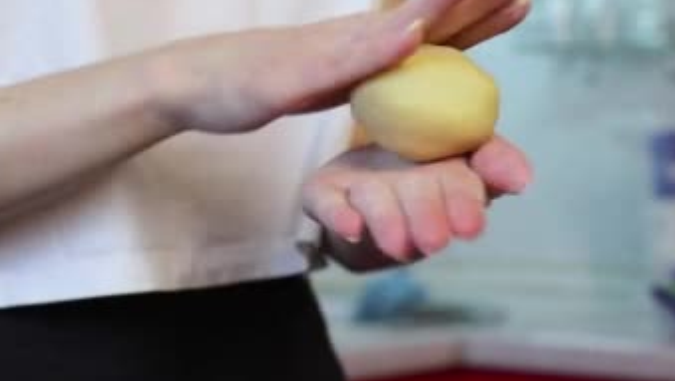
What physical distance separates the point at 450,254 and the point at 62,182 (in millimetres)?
1669

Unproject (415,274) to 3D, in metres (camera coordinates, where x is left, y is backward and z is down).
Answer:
(-0.11, -2.23, 0.11)

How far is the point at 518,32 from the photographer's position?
216 cm

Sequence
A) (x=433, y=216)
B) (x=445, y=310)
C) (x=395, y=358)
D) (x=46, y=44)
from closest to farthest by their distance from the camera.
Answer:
(x=433, y=216) < (x=46, y=44) < (x=395, y=358) < (x=445, y=310)

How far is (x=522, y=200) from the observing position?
2192 millimetres

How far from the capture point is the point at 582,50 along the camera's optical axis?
2078 millimetres

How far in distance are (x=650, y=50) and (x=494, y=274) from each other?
38cm

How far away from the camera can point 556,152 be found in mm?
2149

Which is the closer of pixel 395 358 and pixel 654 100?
pixel 395 358

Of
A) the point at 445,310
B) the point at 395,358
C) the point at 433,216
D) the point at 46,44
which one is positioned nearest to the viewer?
the point at 433,216

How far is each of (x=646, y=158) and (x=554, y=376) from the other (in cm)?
49

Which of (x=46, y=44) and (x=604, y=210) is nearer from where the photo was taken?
(x=46, y=44)

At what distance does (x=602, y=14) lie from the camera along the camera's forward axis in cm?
202

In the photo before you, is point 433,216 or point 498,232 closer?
point 433,216

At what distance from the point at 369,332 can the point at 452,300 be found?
12.4 inches

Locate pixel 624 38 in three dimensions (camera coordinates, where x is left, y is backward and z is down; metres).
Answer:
(-0.35, -2.04, -0.19)

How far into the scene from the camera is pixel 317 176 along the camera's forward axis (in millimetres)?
620

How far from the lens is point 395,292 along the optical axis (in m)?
1.95

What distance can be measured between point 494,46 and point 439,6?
1634mm

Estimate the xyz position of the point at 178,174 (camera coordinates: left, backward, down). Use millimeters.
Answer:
(69, -706, -7)

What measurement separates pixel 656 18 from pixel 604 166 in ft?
0.68

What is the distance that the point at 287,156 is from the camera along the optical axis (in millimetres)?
749

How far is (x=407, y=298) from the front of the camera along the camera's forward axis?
1950 millimetres
